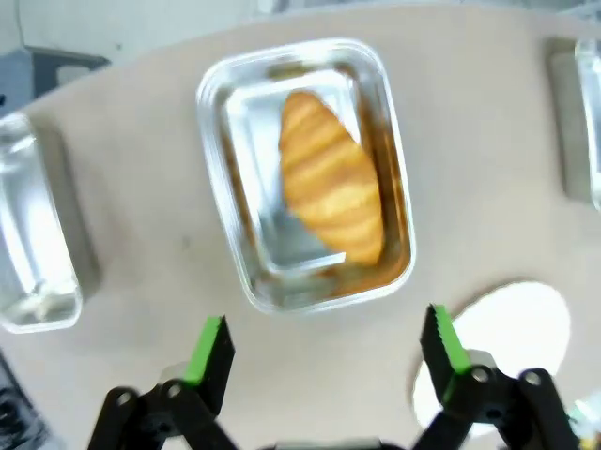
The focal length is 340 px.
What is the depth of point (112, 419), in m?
0.084
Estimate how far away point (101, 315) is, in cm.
29.4
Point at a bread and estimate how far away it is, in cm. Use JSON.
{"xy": [329, 173], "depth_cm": 23.1}
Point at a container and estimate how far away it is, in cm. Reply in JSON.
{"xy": [291, 274], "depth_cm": 28.4}
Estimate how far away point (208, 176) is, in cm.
27.0
